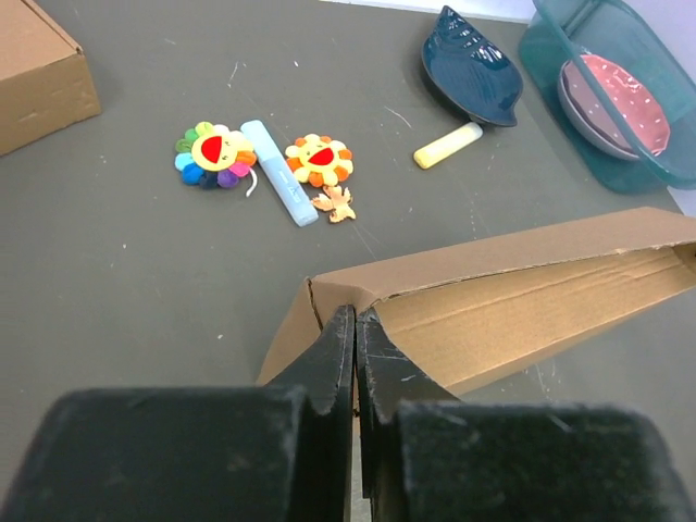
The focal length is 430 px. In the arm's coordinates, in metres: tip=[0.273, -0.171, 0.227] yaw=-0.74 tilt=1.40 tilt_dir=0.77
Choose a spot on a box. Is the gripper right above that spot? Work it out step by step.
Box: at (476, 310)
Spot straight below the gripper: (356, 316)
Offset right in the picture ≈ 0.073 m
Offset up in the picture ≈ 0.024 m
Picture right, in the arm's axes = (cos(yaw), sin(yaw)) = (cos(-0.74), sin(-0.74)) = (0.738, -0.674)
Picture up, in the arm's axes = (-sin(yaw), cos(yaw)) = (0.674, 0.738)
Move = offset right · picture right + offset up · picture up = 0.073 · (0.738, -0.674) + 0.024 · (0.674, 0.738) = (0.070, -0.031) m
Target = tip + move = (0.273, -0.171) + (0.070, -0.031) = (0.343, -0.202) m
Length of the move = √(0.070² + (-0.031)²) = 0.077 m
Lined up (within 0.02 m)? 0.077 ≥ 0.02, so no
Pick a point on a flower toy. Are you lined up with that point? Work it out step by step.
Flower toy: at (215, 157)
Spot straight below the gripper: (356, 316)
Offset right in the picture ≈ -0.071 m
Offset up in the picture ≈ 0.214 m
Picture right, in the arm's axes = (cos(yaw), sin(yaw)) = (cos(-0.74), sin(-0.74)) = (0.738, -0.674)
Picture up, in the arm's axes = (-sin(yaw), cos(yaw)) = (0.674, 0.738)
Move = offset right · picture right + offset up · picture up = -0.071 · (0.738, -0.674) + 0.214 · (0.674, 0.738) = (0.092, 0.206) m
Target = tip + move = (0.273, -0.171) + (0.092, 0.206) = (0.365, 0.035) m
Length of the move = √(0.092² + 0.206²) = 0.226 m
Lined up (within 0.02 m)? 0.226 ≥ 0.02, so no
